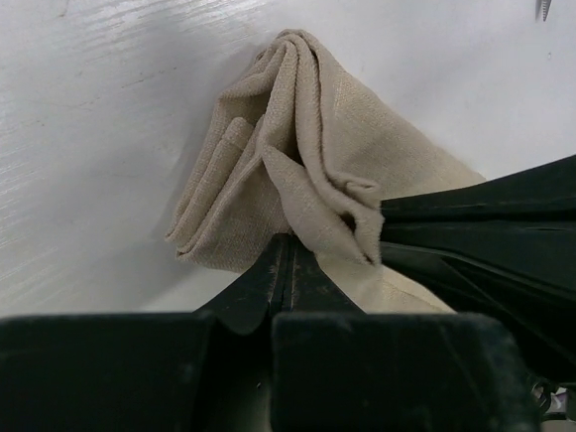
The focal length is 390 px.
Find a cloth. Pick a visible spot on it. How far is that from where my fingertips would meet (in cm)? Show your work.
Where the fingertips would meet: at (290, 241), depth ≈ 14.9 cm
Cloth: at (304, 153), depth ≈ 12.3 cm
Forward = object depth - fingertip depth = 12.3 - 14.9 = -2.6 cm
Right of the fingertips ≈ 0.5 cm
Down from the fingertips ≈ -3.1 cm
Distance = √(forward² + right² + down²) = √((-2.6)² + 0.5² + (-3.1)²) = 4.1 cm
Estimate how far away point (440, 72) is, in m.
0.21
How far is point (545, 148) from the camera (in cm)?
29.3
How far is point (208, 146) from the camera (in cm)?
14.2
